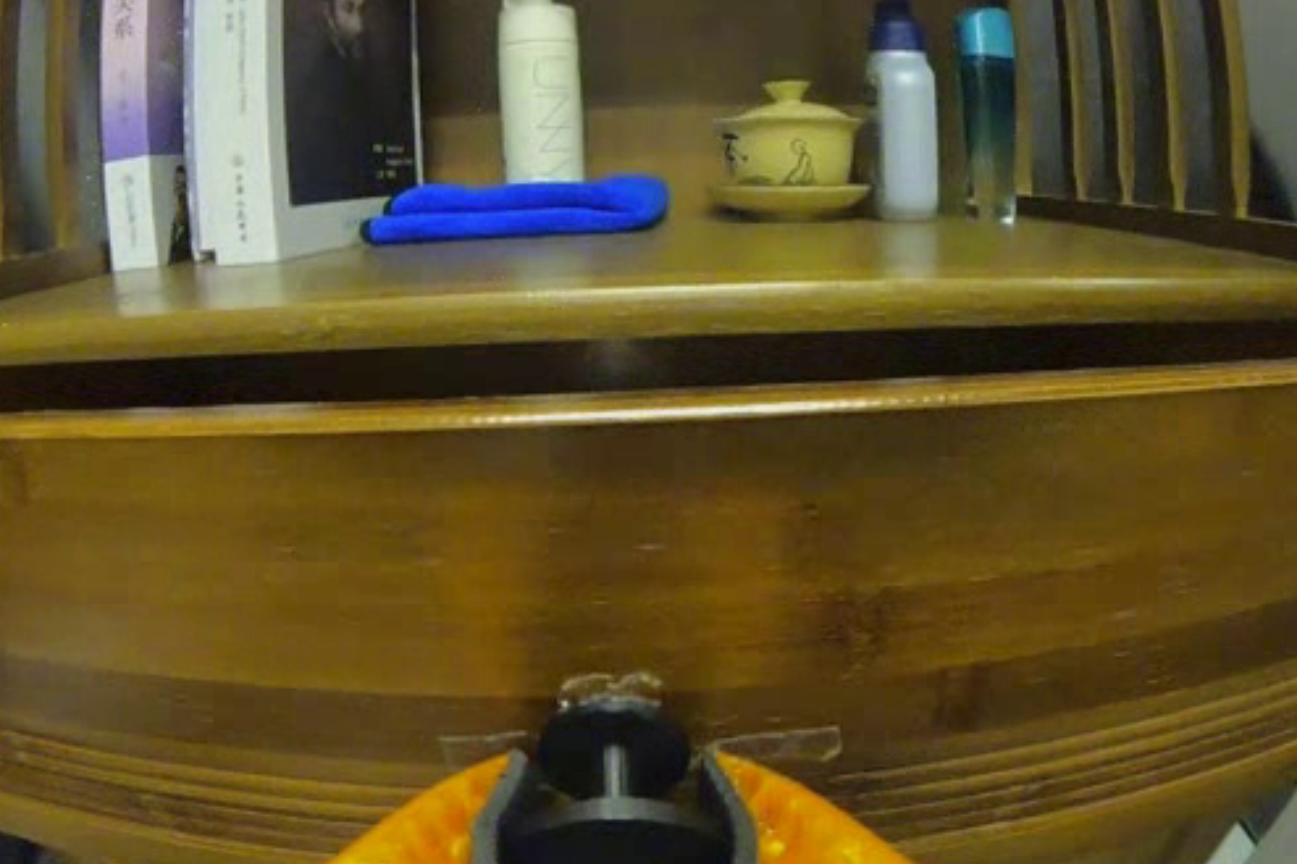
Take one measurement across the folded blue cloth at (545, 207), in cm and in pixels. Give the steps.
Physical size ≈ 14.1 cm
Edge pixels: (378, 216), (669, 201)
Apparent size = √((669 - 378)² + (216 - 201)²) = 291 px
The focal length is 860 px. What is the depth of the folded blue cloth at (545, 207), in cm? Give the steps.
Distance = focal length × physical size / apparent size = 860 × 14.1 / 291 = 41.7 cm
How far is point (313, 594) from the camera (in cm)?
14.5
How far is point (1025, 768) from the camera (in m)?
0.153
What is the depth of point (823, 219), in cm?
43.1
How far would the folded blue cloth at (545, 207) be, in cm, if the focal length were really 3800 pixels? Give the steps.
Distance = focal length × physical size / apparent size = 3800 × 14.1 / 291 = 184.1 cm
